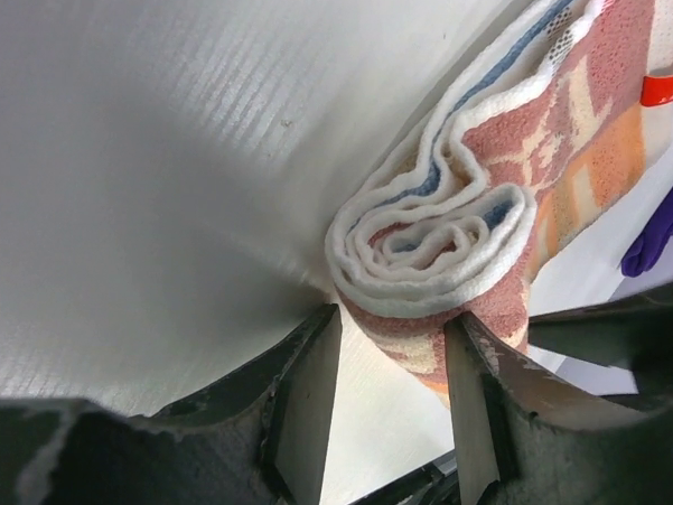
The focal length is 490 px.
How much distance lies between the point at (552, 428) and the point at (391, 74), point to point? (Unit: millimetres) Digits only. 83
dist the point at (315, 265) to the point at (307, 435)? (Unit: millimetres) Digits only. 45
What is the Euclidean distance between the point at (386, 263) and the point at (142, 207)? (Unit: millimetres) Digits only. 59
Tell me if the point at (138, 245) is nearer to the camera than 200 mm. Yes.
